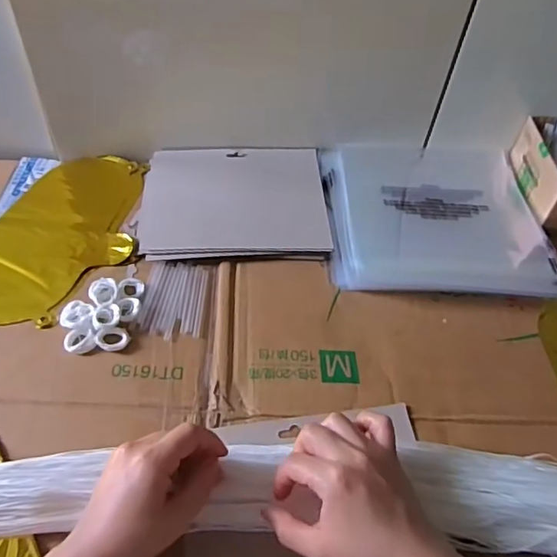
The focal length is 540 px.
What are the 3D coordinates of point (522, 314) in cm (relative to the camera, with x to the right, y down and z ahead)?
(23.5, 3.3, 56.2)

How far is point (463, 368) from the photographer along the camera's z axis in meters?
0.51

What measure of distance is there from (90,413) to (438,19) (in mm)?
588

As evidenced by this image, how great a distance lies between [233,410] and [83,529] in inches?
6.12

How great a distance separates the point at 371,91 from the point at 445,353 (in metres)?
0.35

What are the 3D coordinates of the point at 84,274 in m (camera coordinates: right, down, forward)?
(-0.202, -0.005, 0.542)

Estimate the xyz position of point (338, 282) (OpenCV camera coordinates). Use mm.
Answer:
(57, 2, 560)

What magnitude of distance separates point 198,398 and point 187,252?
0.16 meters

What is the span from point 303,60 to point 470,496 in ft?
1.69

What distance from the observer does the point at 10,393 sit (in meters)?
0.46

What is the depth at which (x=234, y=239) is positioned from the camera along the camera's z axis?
2.099 feet

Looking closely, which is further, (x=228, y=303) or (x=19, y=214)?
(x=19, y=214)

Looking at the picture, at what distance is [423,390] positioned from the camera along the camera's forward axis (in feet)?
1.62

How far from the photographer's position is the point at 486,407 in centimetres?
48.8

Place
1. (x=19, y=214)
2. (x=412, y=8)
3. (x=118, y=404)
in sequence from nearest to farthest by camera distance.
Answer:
(x=118, y=404) < (x=19, y=214) < (x=412, y=8)

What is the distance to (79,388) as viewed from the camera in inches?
18.53

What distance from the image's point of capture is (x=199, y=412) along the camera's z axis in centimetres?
46.6

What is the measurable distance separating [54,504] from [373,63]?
0.59 meters

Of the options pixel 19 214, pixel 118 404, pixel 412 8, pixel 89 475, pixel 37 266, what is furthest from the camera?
pixel 412 8

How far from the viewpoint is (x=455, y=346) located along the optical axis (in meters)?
0.52

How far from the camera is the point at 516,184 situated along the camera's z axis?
0.67 meters

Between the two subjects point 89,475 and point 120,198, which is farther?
point 120,198

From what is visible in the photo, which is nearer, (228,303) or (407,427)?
(407,427)
